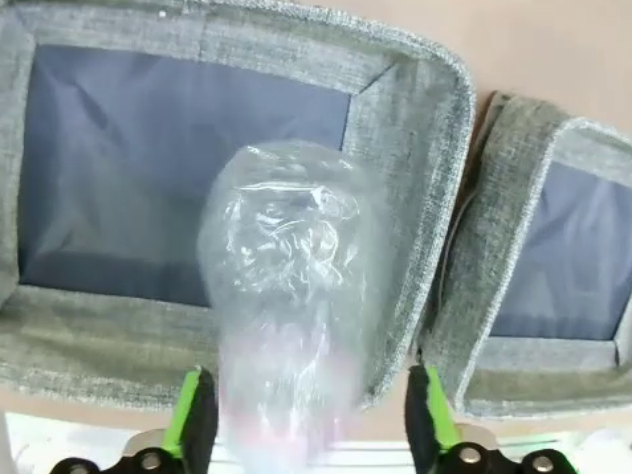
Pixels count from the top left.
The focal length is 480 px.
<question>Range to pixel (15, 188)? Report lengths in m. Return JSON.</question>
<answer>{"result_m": 0.269}</answer>
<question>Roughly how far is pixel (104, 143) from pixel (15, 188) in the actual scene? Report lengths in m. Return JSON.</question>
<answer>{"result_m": 0.069}</answer>
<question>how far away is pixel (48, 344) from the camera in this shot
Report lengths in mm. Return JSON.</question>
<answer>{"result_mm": 274}</answer>
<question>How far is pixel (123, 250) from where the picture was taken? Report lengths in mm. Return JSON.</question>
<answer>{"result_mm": 300}</answer>
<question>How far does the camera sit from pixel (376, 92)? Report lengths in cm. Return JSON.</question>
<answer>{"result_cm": 29.2}</answer>
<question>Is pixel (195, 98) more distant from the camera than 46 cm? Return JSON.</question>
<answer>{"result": false}</answer>
